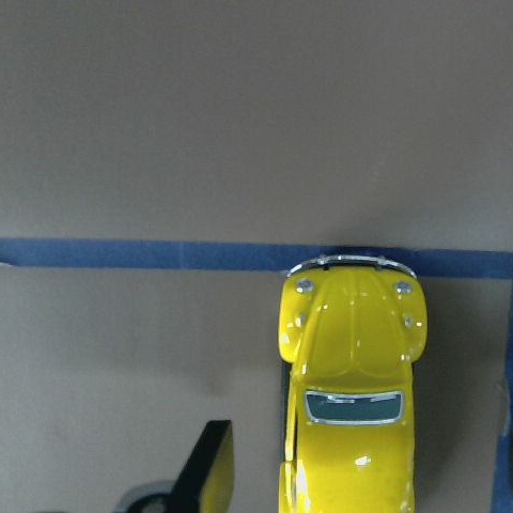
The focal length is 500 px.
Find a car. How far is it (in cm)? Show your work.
Position in the image: (350, 386)
Opposite edges: (289, 384), (413, 384)
Span in pixels = 413 - 289 = 124 px
Real span ≈ 3.8 cm
Distance = focal length * real span / span in pixels = 500 * 3.8 / 124 = 15.3 cm
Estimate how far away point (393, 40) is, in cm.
16.3
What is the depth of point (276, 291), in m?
0.176
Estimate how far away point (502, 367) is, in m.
0.183
